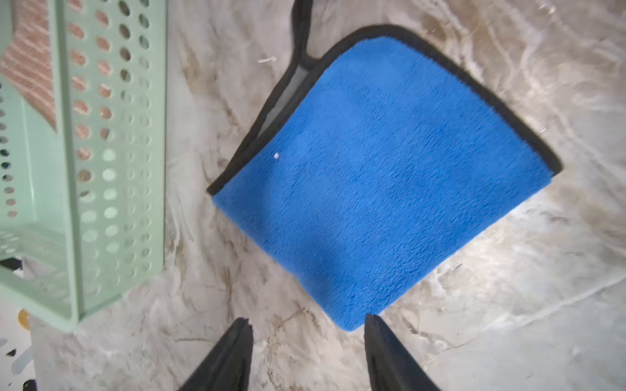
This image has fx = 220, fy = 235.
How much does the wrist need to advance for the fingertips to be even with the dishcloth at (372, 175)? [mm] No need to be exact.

81 mm

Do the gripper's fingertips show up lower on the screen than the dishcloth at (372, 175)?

Yes

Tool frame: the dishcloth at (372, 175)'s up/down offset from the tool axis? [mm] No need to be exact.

33 mm up

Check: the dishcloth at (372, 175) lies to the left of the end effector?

No

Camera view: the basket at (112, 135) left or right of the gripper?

Left

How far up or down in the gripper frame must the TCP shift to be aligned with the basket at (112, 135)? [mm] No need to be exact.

54 mm up

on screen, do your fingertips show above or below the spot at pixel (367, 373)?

Above

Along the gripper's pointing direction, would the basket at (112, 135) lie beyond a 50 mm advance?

Yes

